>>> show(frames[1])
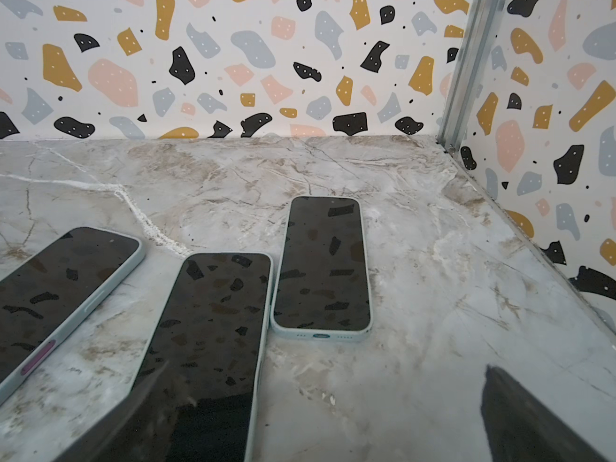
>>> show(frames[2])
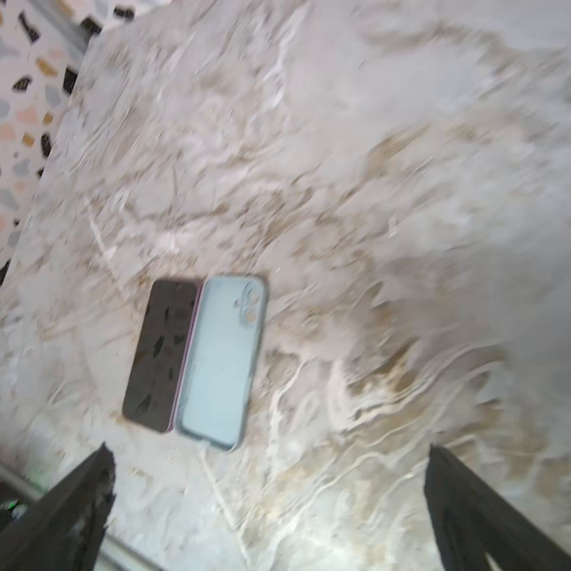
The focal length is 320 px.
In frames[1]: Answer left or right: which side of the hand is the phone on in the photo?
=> left
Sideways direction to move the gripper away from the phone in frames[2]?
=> right
